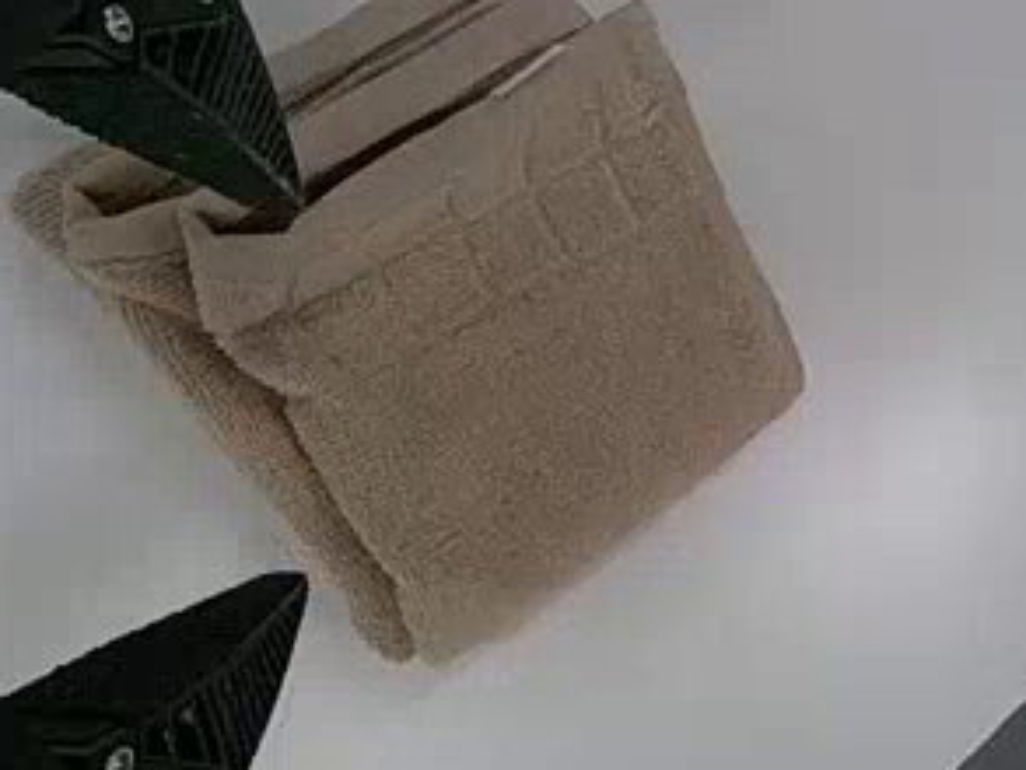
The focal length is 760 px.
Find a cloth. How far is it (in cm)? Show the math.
Pixel: (477, 362)
Endpoints: (284, 52), (651, 512)
Apparent size = sqrt((651 - 284)^2 + (512 - 52)^2) = 588 px
Physical size ≈ 19.4 cm
Depth = focal length * physical size / apparent size = 760 * 19.4 / 588 = 25.1 cm
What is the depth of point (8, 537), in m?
0.239
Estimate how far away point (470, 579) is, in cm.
25.2
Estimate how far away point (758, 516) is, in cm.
34.0
